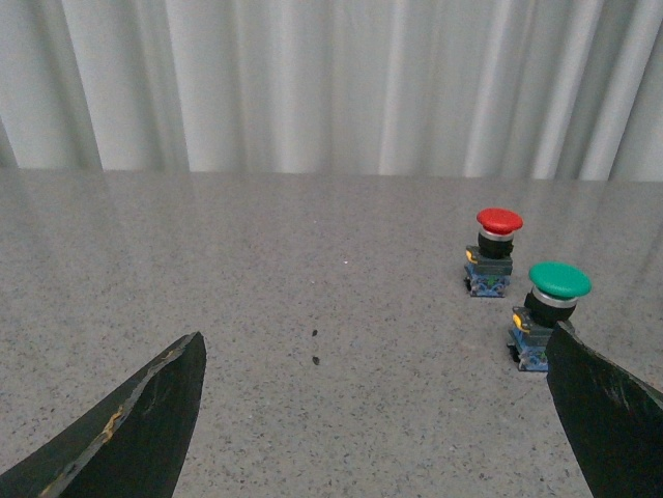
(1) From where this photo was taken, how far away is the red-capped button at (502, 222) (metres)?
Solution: 0.350 m
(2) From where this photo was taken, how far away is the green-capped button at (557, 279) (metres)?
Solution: 0.274 m
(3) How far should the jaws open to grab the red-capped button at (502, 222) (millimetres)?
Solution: 36 mm
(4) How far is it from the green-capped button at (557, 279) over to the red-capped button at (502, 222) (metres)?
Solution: 0.088 m
